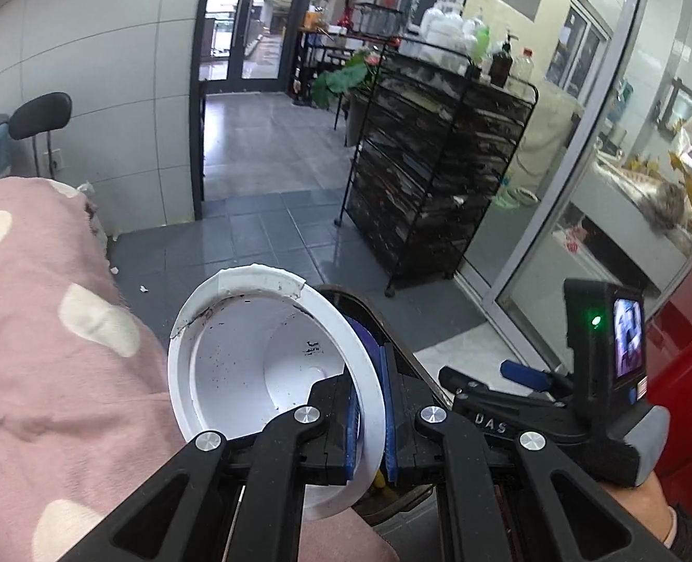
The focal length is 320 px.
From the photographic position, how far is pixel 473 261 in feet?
4.437

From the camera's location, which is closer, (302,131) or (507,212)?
(507,212)

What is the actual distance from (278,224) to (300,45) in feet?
11.065

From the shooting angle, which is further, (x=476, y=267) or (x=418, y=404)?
(x=476, y=267)

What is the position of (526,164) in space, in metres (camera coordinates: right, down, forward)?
(1.341, -0.874, 2.001)

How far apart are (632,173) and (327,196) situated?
1435 millimetres

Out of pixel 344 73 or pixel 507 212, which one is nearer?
pixel 344 73

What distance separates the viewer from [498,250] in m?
1.534

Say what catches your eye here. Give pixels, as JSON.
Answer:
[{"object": "pink polka-dot blanket", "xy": [33, 366]}]

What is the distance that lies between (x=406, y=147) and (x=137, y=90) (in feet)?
3.326

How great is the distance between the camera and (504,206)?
1983 mm

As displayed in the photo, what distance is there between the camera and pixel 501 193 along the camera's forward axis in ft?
6.536

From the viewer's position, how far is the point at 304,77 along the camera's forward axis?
350.7 centimetres

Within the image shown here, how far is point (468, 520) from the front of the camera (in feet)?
0.138

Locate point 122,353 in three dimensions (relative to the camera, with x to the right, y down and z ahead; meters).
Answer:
(-0.145, 0.047, 0.166)

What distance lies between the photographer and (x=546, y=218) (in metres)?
0.901

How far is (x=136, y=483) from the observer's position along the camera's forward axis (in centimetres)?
9.8

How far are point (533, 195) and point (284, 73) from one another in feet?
11.340
